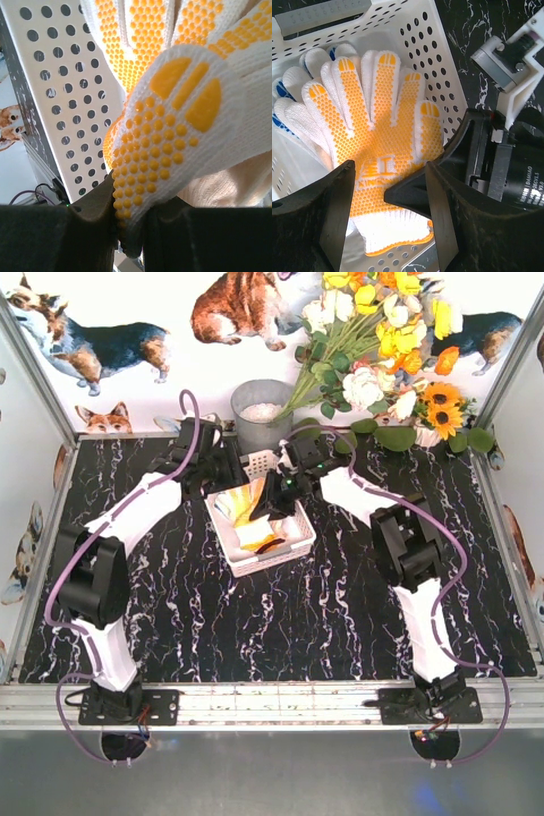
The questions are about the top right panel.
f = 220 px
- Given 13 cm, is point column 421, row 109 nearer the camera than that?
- No.
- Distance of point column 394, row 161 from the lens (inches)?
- Around 8.6 in.
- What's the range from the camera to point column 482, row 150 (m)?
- Around 0.178 m.
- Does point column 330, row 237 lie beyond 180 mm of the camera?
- No.
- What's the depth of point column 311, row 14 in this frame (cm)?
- Around 17.0 cm.
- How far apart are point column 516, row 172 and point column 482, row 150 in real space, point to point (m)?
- Around 0.029 m.
